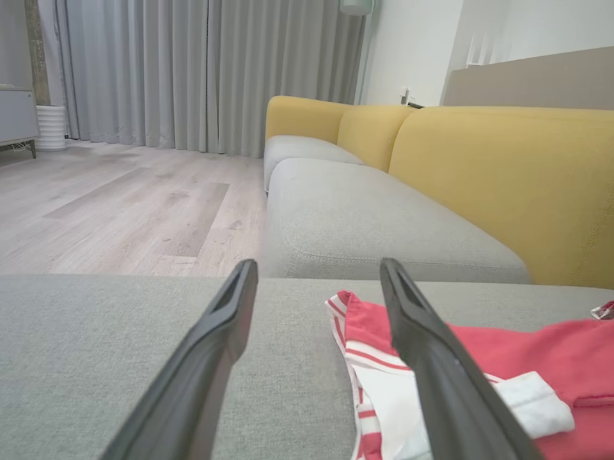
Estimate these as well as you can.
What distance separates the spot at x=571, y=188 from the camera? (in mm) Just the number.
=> 641
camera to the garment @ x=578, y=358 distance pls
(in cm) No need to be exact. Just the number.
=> 24
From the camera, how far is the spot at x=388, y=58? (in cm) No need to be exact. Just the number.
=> 257
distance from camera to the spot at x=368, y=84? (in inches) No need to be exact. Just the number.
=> 119
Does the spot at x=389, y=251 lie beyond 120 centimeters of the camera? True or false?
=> false
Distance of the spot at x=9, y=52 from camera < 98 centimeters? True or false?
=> false
